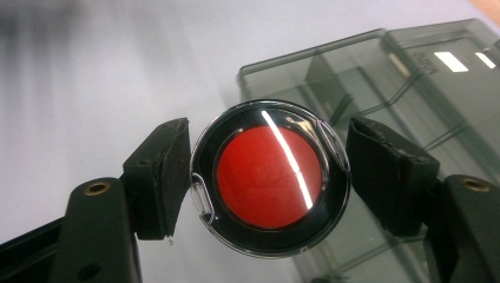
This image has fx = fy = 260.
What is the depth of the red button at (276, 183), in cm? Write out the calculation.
True size ≈ 3.4 cm
Opposite edges: (233, 140), (306, 213)
Apparent size = √((306 − 233)² + (213 − 140)²) = 103 px
Depth = focal length × true size ÷ apparent size = 260 × 3.4 ÷ 103 = 8.6 cm
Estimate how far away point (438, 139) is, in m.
0.196
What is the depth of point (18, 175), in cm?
18.4
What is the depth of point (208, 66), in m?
0.235
